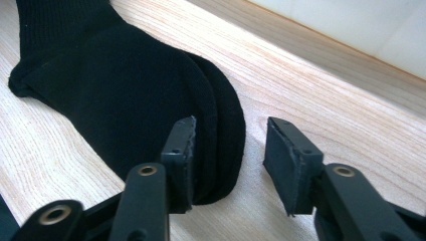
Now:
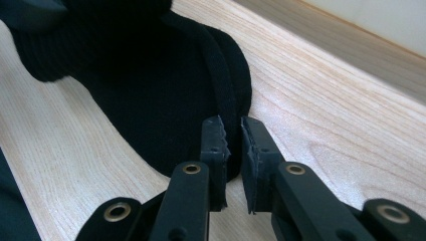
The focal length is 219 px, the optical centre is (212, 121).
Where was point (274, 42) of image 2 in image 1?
[228, 37]
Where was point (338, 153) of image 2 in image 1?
hidden
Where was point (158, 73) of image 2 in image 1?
[126, 69]
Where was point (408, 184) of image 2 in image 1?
[335, 143]
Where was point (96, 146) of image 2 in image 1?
[71, 137]
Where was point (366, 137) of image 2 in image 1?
[303, 110]
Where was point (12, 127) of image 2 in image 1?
out of view
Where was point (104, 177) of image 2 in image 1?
[79, 163]
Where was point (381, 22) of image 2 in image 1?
[310, 17]
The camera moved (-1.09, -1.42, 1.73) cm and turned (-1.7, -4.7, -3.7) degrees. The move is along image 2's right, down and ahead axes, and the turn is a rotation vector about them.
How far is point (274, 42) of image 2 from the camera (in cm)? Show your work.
In image 1: (228, 37)
Lens distortion: small
Corrected for the turn = (228, 37) rotated by (1.7, 4.7, 3.7) degrees = (252, 30)
Shift in x = 252 - 274 = -22 px
Pixels from centre = 252 - 212 = 40 px
Depth = (focal length * move right - pixels from centre * move ahead) / shift = (219 * (-1.09) - 40 * 1.73) / (-22) = (-238.71 - 69.2) / (-22) = -307.91 / (-22) = 14.0 cm
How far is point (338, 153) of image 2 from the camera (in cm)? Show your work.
In image 1: hidden, so can't triangulate
Depth: about 10.5 cm
